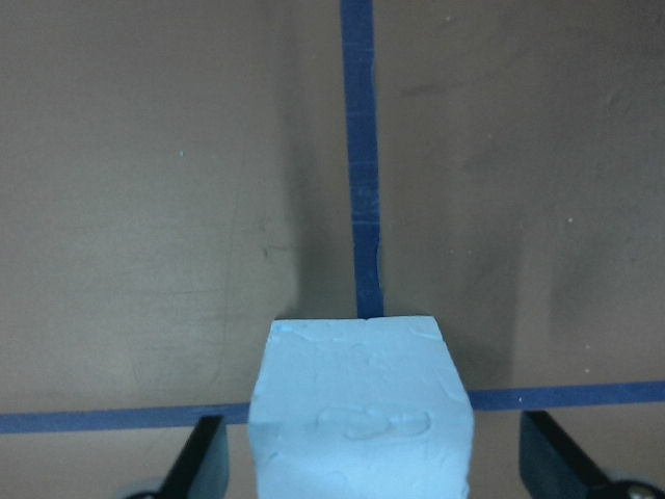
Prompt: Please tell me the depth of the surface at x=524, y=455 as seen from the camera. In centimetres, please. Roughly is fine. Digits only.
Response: 14

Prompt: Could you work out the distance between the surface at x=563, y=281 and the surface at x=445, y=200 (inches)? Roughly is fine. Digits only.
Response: 2

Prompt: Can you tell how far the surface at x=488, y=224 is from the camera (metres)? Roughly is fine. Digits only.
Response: 0.17

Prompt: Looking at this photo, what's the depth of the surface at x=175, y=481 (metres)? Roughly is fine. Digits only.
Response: 0.11

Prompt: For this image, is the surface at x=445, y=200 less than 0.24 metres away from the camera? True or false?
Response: true

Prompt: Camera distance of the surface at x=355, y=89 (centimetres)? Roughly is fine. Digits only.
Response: 15

